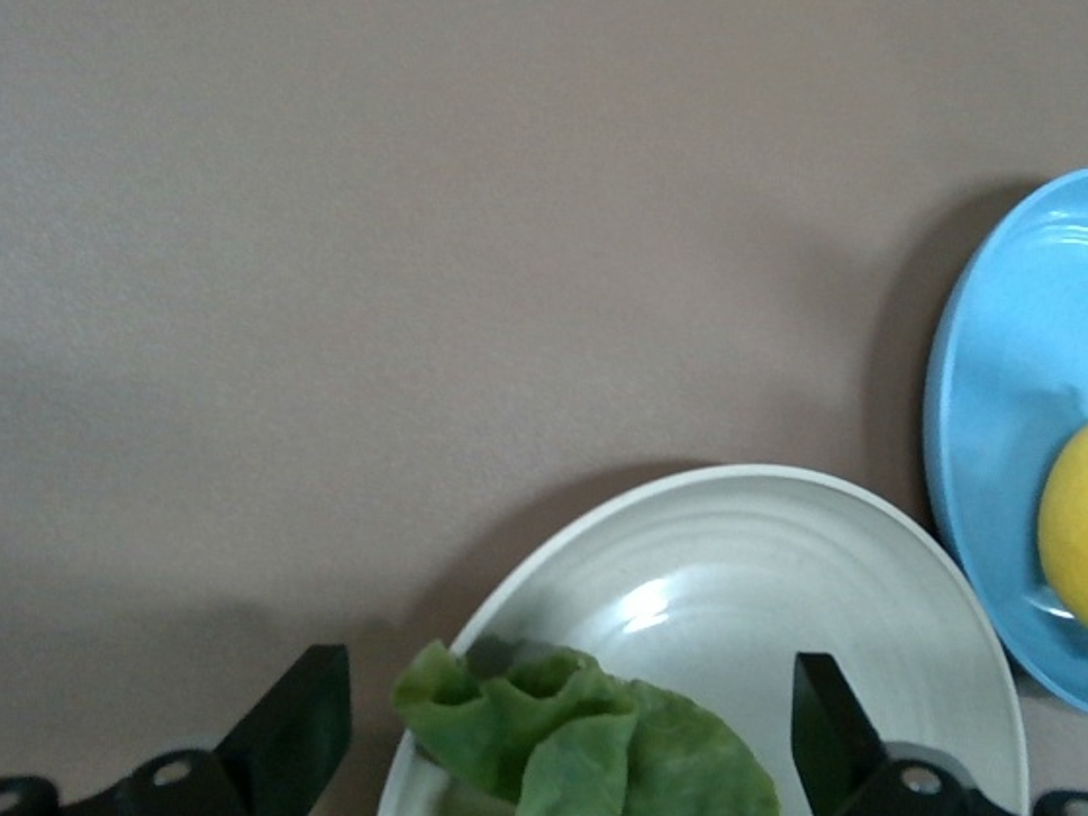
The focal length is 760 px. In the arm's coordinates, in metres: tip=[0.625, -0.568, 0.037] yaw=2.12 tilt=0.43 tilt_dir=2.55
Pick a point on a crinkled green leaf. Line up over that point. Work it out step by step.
Crinkled green leaf: pixel (585, 762)
Spot straight below the gripper: (549, 668)
Offset right in the picture ≈ 0.005 m
Offset up in the picture ≈ -0.020 m
Picture right, in the arm's axes = (cos(yaw), sin(yaw)) = (cos(2.12), sin(2.12)) = (-0.522, 0.853)
Picture up, in the arm's axes = (-sin(yaw), cos(yaw)) = (-0.853, -0.522)
Move = offset right · picture right + offset up · picture up = 0.005 · (-0.522, 0.853) + (-0.020) · (-0.853, -0.522) = (0.014, 0.015) m
Target = tip + move = (0.625, -0.568) + (0.014, 0.015) = (0.639, -0.553) m
Length of the move = √(0.014² + 0.015²) = 0.021 m
Lined up before moving (within 0.02 m)? 0.021 ≥ 0.02, so no
